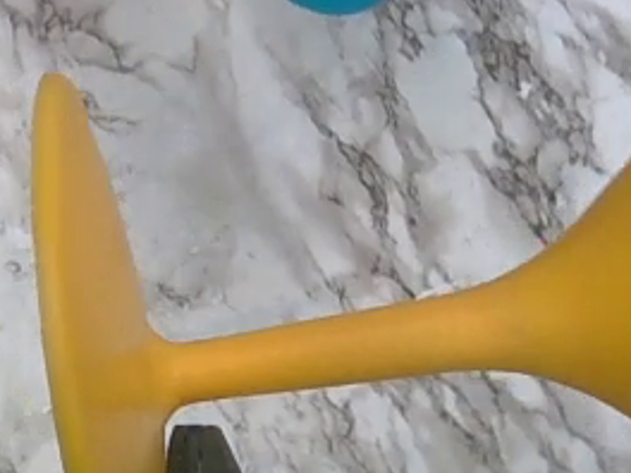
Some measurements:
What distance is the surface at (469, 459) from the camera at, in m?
Around 0.405 m.
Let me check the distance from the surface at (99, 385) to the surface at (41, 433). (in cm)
Close to 28.5 cm.
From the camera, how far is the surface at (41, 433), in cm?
Its depth is about 35.3 cm.
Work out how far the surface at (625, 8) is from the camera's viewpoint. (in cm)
Its depth is about 49.2 cm.
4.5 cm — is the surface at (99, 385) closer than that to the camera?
no
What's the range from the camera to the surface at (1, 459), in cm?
Its depth is about 34.5 cm.
